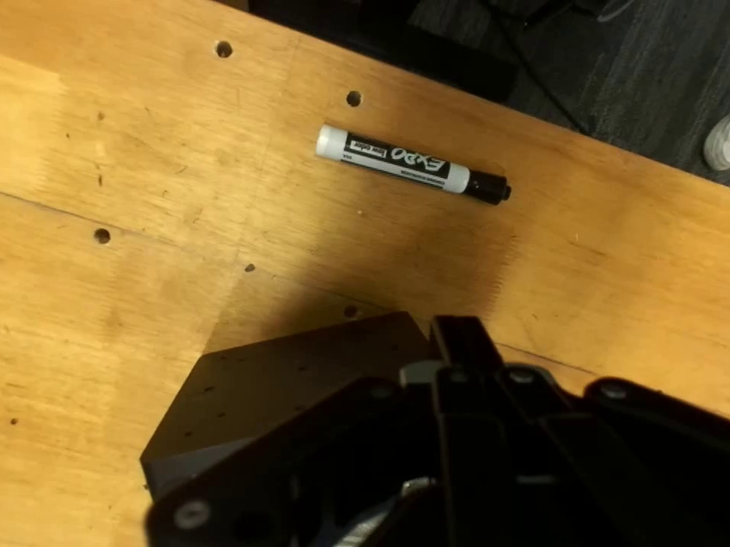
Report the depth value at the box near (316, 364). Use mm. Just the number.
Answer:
294
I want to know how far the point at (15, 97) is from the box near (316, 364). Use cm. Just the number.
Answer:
23.1
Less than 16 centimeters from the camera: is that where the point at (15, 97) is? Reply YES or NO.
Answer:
NO
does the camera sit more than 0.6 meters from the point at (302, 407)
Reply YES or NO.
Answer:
NO
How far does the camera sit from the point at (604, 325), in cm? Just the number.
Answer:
37.6
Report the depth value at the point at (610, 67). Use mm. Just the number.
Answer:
1239
